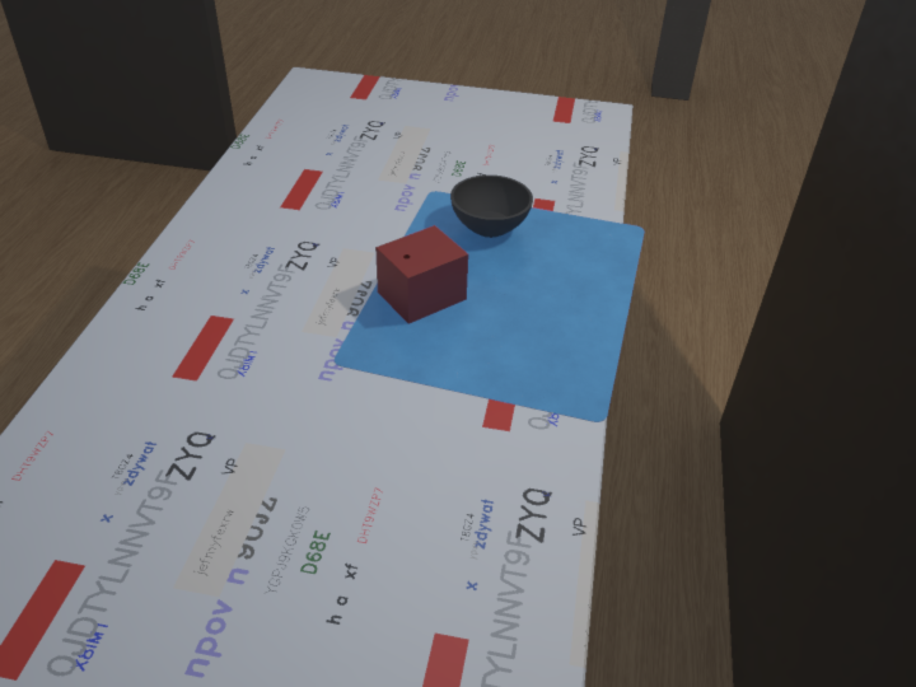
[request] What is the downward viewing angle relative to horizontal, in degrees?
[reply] 42 deg
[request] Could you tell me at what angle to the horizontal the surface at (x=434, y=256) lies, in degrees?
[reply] 0 deg
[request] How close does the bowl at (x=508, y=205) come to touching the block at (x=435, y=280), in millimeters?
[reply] 62 millimeters
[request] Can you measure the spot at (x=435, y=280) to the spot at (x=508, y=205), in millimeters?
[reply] 215 millimeters
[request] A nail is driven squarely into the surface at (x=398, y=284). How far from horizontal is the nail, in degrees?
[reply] 0 deg
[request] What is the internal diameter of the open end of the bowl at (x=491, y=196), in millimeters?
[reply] 94 millimeters
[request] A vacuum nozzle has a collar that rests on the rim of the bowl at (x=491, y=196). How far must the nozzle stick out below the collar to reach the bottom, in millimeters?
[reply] 39 millimeters
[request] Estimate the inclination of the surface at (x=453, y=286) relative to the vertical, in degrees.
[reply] 0 deg
